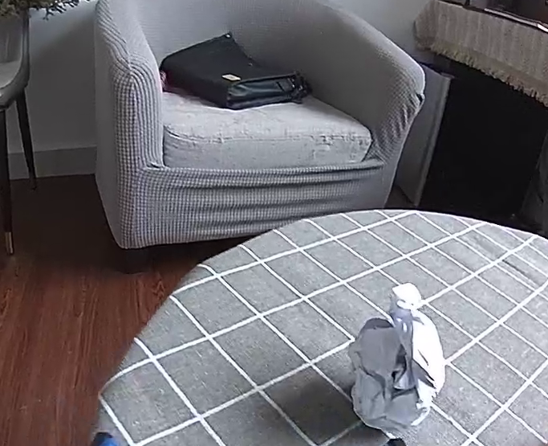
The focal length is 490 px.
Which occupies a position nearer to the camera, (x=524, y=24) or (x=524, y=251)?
(x=524, y=251)

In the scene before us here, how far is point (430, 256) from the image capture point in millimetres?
342

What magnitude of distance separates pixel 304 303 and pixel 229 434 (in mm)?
102

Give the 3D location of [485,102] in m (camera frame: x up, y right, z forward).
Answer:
(0.407, 0.668, 1.451)

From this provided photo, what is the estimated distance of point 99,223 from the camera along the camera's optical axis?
4.296ft

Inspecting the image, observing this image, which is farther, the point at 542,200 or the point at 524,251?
the point at 542,200

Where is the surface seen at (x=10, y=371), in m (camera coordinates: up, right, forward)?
(-0.267, -0.507, 0.817)

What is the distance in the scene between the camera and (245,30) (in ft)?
4.447

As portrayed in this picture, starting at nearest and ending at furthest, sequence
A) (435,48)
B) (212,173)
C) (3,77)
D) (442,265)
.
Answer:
(442,265) < (212,173) < (3,77) < (435,48)

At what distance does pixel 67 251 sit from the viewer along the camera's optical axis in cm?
117.8

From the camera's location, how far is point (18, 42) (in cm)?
119.5

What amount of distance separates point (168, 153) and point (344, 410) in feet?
2.642

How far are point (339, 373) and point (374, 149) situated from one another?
3.147 feet

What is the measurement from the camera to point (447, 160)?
1.539 meters

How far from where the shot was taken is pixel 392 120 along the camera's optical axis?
109.9cm

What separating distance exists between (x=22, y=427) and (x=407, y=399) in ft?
2.516

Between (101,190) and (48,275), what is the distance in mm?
239

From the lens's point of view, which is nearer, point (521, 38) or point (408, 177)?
point (521, 38)

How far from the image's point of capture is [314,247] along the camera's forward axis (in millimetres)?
329

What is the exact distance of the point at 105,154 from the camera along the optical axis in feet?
3.325

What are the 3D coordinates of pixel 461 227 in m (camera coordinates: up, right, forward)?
(0.001, 0.157, 0.395)

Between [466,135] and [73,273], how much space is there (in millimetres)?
1234

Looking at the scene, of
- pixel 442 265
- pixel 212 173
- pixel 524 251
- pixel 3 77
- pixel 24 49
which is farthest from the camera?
pixel 24 49
